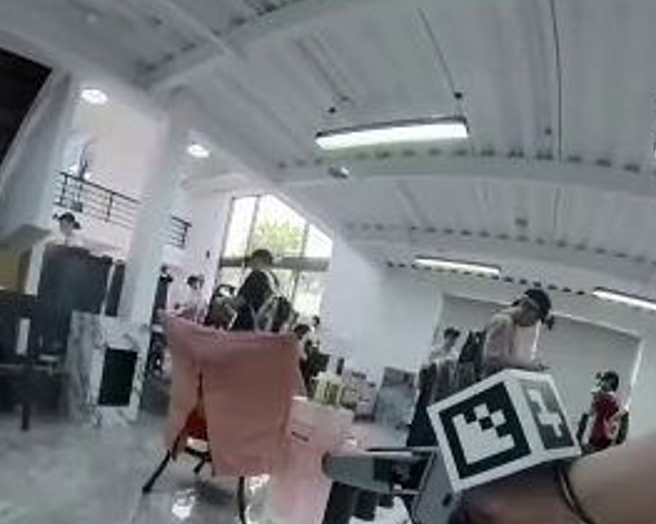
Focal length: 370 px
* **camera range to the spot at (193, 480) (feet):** 5.6
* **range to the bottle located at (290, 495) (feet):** 1.2
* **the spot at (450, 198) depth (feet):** 15.4
